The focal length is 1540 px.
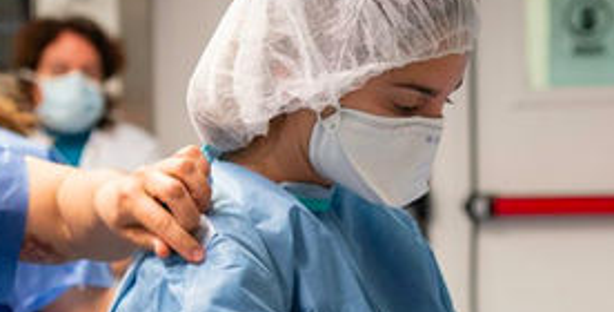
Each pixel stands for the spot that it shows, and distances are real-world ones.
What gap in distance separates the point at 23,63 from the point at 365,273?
246 centimetres

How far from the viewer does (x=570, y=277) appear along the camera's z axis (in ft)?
13.4

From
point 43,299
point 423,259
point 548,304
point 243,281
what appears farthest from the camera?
point 548,304

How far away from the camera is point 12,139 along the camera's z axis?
1.92 m

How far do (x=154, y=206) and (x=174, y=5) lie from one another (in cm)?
287

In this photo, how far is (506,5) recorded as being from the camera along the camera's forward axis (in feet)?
13.6

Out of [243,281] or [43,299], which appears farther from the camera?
[43,299]

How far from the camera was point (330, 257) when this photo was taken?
1.30 m

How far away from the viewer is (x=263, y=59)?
4.31 feet

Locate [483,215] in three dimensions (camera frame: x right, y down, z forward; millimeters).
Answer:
(460, 155, 4088)

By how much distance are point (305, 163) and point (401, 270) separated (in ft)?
0.47

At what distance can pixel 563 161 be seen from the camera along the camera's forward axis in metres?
4.14

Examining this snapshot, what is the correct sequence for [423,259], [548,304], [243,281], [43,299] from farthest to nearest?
[548,304] → [43,299] → [423,259] → [243,281]

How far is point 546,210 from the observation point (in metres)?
4.09

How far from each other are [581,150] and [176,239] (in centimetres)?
301

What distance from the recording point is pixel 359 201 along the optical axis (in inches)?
56.1

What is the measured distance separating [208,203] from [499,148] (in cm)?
289

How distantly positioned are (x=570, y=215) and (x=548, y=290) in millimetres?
206

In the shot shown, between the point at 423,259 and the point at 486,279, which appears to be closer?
the point at 423,259

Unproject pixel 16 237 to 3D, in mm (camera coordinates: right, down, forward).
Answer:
(-313, 87, 1645)

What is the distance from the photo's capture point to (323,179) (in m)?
1.36

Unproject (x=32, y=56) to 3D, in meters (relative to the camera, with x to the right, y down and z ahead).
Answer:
(-0.66, -0.24, 3.68)

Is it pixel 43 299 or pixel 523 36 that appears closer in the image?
pixel 43 299
